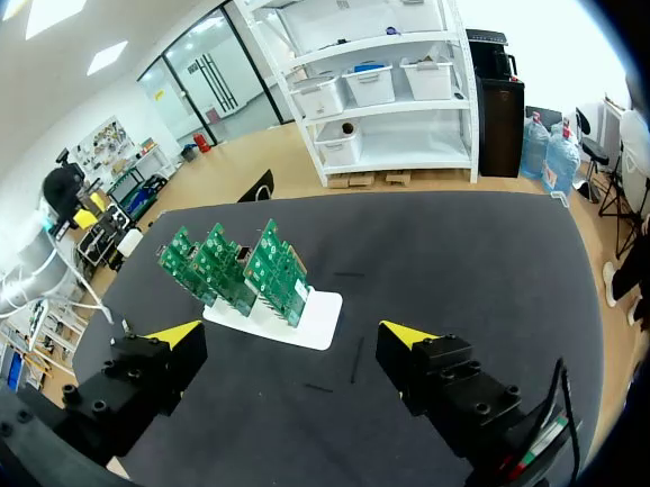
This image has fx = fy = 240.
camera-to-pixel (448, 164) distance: 1.33 metres
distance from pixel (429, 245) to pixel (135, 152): 4.64 metres
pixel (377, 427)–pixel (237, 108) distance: 4.10 metres
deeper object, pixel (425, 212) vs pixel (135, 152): pixel (135, 152)
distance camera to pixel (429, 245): 0.32 metres
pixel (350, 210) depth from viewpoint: 0.42 metres
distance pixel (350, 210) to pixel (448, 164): 1.27 metres
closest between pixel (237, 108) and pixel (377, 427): pixel (377, 427)
